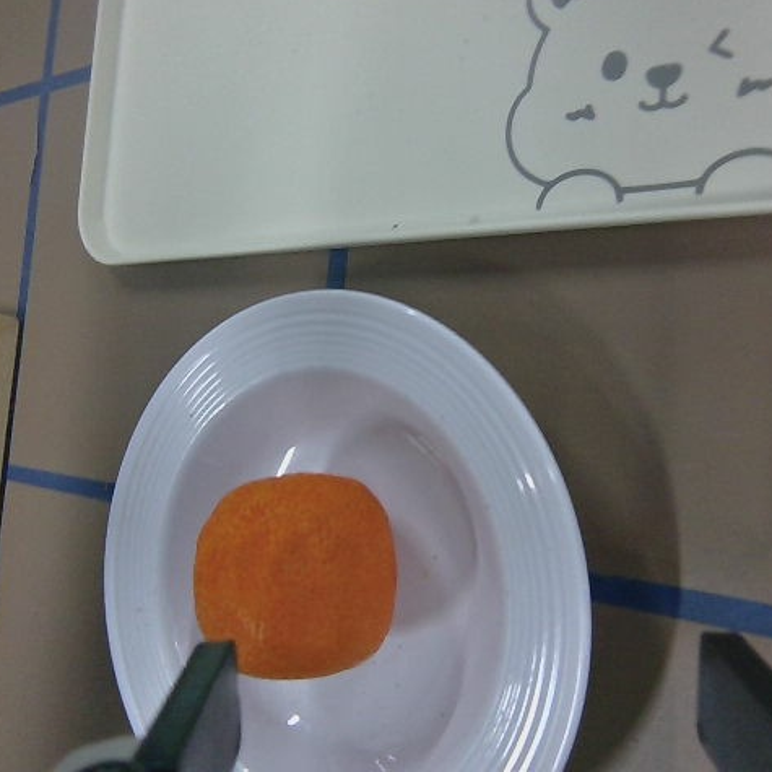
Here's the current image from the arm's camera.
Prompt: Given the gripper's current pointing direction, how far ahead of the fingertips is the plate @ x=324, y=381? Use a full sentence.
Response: The approach depth from the fingertips to the plate @ x=324, y=381 is about 135 millimeters.

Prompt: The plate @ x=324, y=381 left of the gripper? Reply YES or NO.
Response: YES.

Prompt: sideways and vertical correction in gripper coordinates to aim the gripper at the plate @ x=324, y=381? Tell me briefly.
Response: Go 45 millimeters to the left and 47 millimeters up.

